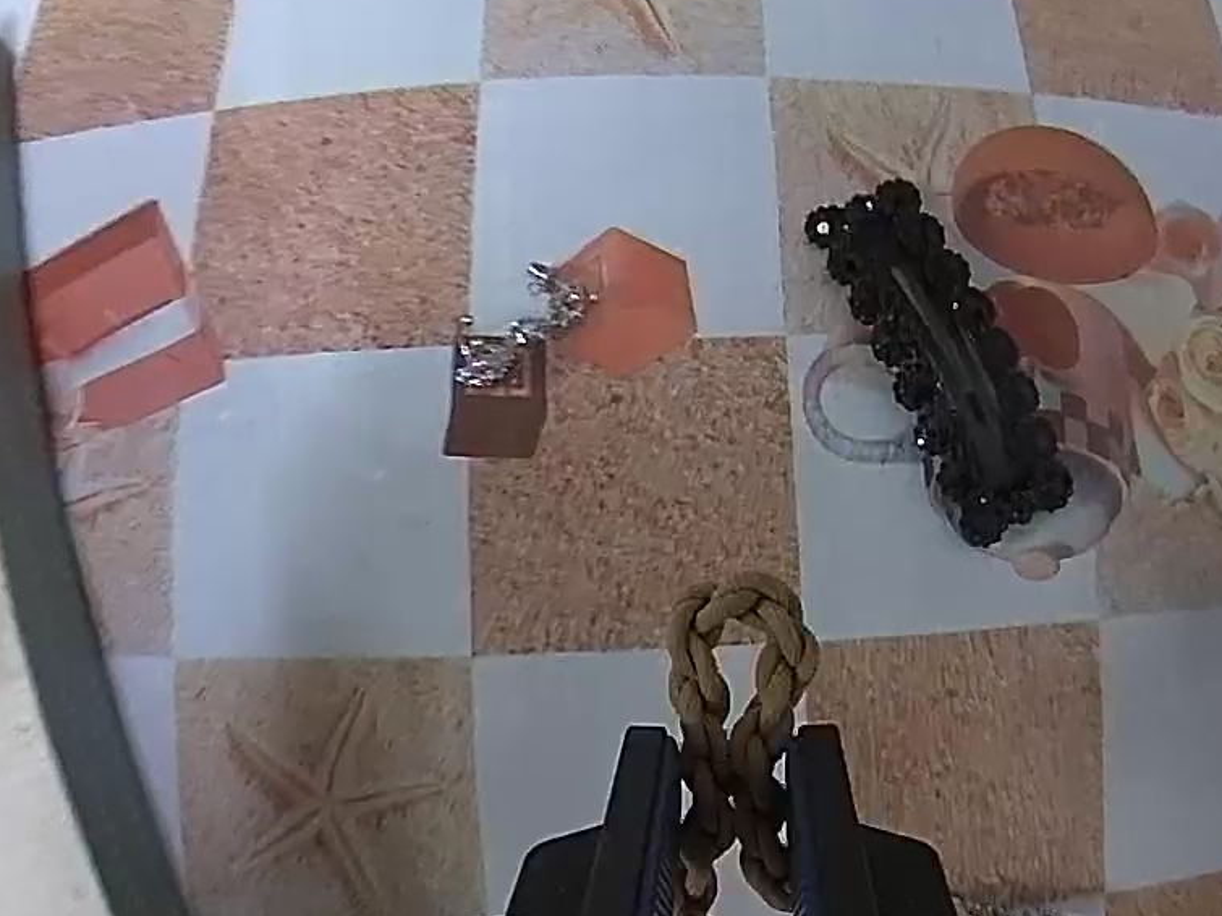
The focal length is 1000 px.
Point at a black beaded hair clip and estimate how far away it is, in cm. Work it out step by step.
Position in the image: (942, 363)
Endpoints: (864, 195), (1025, 520)
Span in pixels = sqrt((1025 - 864)**2 + (520 - 195)**2) = 363 px
Physical span ~ 8.0 cm
Distance = focal length * physical span / span in pixels = 1000 * 8.0 / 363 = 22.0 cm
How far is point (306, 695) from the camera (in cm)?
19.1
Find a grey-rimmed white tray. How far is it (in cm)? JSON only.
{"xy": [34, 447], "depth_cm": 18.2}
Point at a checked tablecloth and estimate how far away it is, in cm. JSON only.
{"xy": [627, 188], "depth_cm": 21.5}
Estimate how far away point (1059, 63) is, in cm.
23.3
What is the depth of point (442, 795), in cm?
19.1
